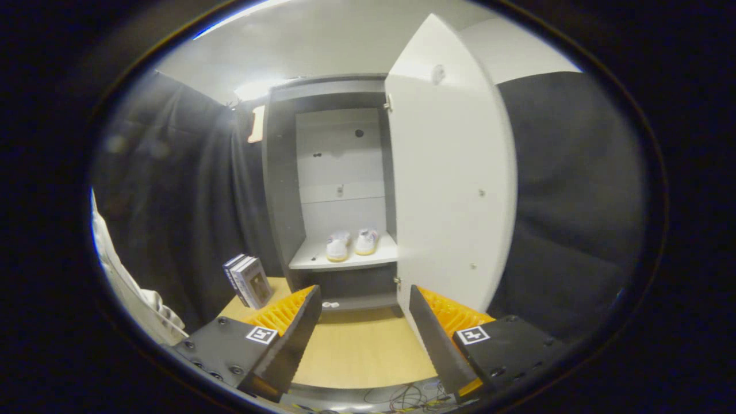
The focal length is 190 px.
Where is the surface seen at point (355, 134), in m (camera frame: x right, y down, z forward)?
(-0.075, -0.375, 0.704)

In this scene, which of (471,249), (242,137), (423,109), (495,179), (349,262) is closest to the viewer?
(495,179)

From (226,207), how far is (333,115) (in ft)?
2.640

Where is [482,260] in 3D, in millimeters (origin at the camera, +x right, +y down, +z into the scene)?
(130, 62, 191)

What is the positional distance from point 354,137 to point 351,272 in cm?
64.1

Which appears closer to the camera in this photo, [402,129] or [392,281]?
[402,129]

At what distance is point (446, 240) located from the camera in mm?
273

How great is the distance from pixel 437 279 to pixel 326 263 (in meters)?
0.316

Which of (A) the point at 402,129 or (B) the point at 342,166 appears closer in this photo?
(A) the point at 402,129

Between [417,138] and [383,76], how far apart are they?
356mm

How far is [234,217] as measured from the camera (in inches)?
35.08

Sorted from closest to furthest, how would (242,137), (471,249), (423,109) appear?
(471,249), (423,109), (242,137)

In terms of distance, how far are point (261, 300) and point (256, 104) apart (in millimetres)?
1247

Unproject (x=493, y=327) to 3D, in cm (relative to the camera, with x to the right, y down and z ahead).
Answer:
(5.9, 6.4, 6.1)

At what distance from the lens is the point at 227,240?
807 millimetres

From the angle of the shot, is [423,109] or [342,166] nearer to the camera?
[423,109]

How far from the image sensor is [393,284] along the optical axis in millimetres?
652

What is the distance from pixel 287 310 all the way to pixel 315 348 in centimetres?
58.8

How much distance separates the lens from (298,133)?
666 mm

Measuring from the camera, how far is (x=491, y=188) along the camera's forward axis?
0.170 m

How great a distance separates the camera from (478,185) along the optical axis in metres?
0.190

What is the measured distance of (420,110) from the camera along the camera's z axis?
0.282 metres

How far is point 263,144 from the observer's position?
392mm
